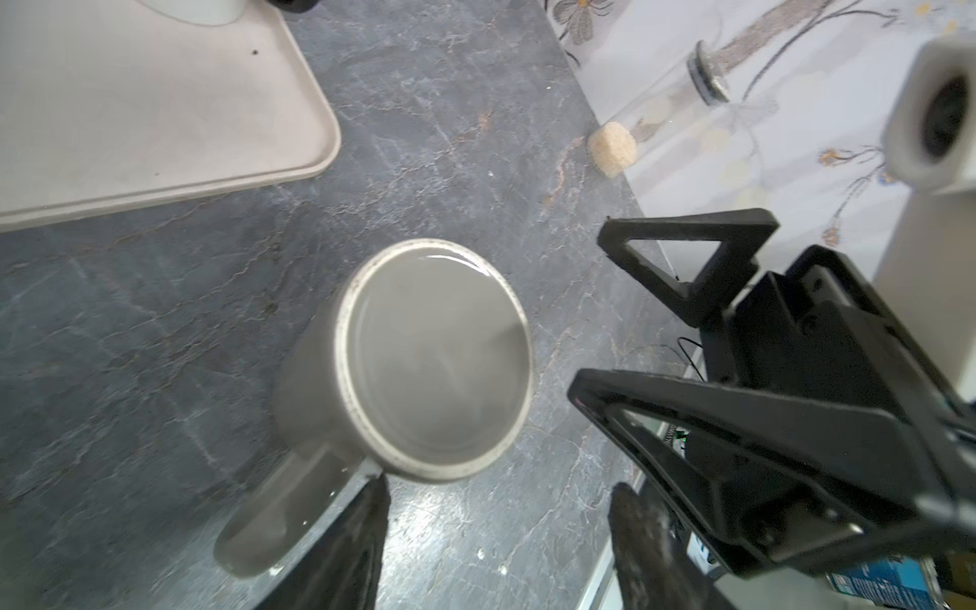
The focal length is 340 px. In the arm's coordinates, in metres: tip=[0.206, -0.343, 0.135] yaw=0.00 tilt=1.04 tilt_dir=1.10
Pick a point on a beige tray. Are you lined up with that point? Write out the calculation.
Beige tray: at (150, 109)
Going straight down, the gripper lands at: (352, 481)
Gap right in the picture: about -0.127 m
Gap up in the picture: about 0.163 m
Picture right, in the arm's axes = (cos(yaw), sin(yaw)) = (cos(0.00), sin(0.00)) = (1.000, 0.000)
Picture up, in the arm's axes = (-sin(yaw), cos(yaw)) = (0.000, 1.000)
Move = gap right * picture right + gap up * picture up = -0.127 * (1.000, 0.000) + 0.163 * (0.000, 1.000) = (-0.127, 0.163) m
Target = tip + move = (0.206, -0.343) + (-0.127, 0.163) = (0.079, -0.180) m
Length of the move = sqrt((-0.127)^2 + 0.163^2) = 0.207 m
Lined up (within 0.02 m)? 0.207 >= 0.02, so no
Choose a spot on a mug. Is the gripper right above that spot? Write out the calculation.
Mug: at (367, 390)
Going straight down, the gripper lands at: (352, 481)
Gap right in the picture: about -0.034 m, ignoring height (the point only appears right of the landing spot because of the viewpoint)
Gap up in the picture: about 0.026 m
Picture right, in the arm's axes = (cos(yaw), sin(yaw)) = (cos(0.00), sin(0.00)) = (1.000, 0.000)
Picture up, in the arm's axes = (-sin(yaw), cos(yaw)) = (0.000, 1.000)
Move = gap right * picture right + gap up * picture up = -0.034 * (1.000, 0.000) + 0.026 * (0.000, 1.000) = (-0.034, 0.026) m
Target = tip + move = (0.206, -0.343) + (-0.034, 0.026) = (0.172, -0.317) m
Length of the move = sqrt((-0.034)^2 + 0.026^2) = 0.043 m
Lined up (within 0.02 m)? 0.043 >= 0.02, so no
